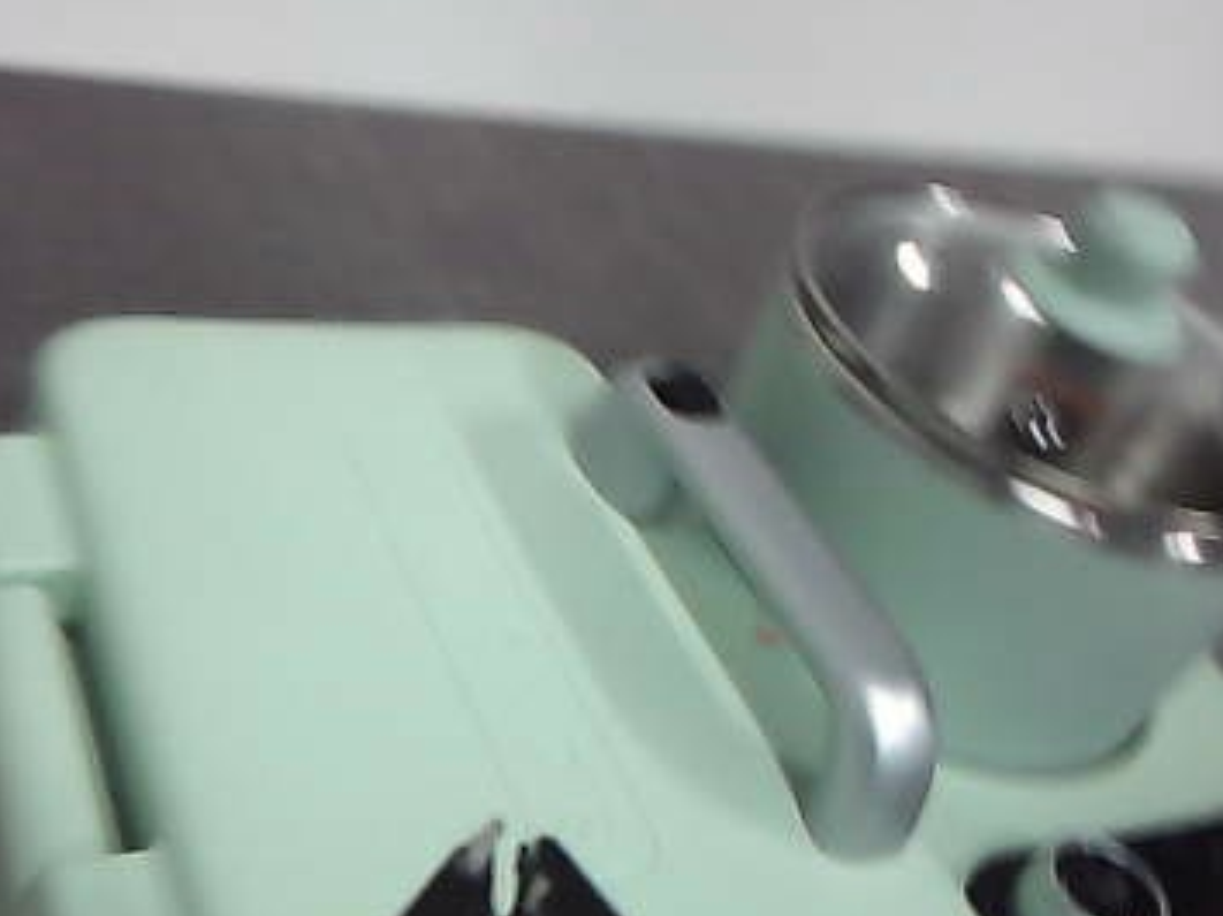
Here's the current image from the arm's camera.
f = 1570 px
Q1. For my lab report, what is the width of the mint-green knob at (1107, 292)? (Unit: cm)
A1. 4.2 cm

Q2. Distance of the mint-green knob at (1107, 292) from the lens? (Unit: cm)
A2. 40.9 cm

